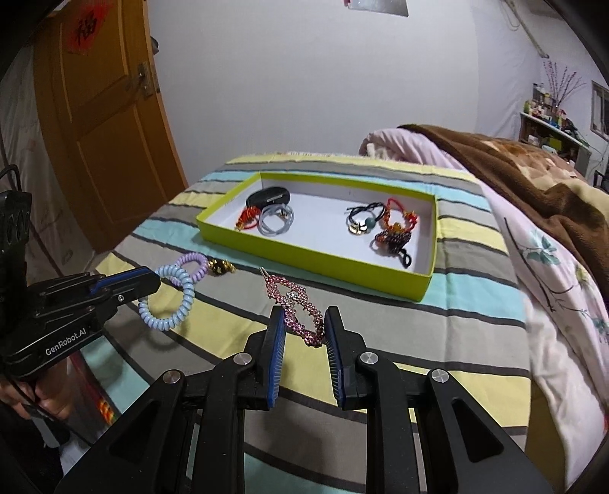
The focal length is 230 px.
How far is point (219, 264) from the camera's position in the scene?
0.241 m

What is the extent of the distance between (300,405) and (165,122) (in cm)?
112.8

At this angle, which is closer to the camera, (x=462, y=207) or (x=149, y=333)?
(x=149, y=333)

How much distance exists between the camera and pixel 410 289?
0.182m

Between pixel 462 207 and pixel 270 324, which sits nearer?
pixel 270 324

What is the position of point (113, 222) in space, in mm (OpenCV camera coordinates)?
(-1201, -207, 1116)

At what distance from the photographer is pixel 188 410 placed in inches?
2.40

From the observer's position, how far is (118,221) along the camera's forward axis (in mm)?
1115

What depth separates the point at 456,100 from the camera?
1083mm

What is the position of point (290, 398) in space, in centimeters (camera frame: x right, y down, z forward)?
(-0.9, 10.0, 14.2)

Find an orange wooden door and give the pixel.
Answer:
[103,133]

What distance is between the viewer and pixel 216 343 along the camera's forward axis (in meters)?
0.181

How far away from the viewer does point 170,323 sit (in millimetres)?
150

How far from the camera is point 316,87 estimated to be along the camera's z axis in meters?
1.050

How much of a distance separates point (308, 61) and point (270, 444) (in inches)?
56.29

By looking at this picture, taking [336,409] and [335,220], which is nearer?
[336,409]

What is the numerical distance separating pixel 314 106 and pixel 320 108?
1.33 inches

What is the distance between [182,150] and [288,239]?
1.328 meters

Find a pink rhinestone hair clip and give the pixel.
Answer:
[293,304]
